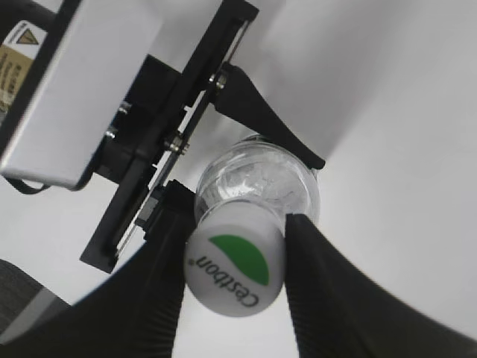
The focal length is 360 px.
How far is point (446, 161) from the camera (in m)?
0.267
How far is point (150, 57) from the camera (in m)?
0.170
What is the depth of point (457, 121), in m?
0.261
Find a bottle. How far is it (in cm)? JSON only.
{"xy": [257, 183], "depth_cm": 15.7}
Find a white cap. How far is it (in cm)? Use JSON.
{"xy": [234, 264], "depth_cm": 10.6}
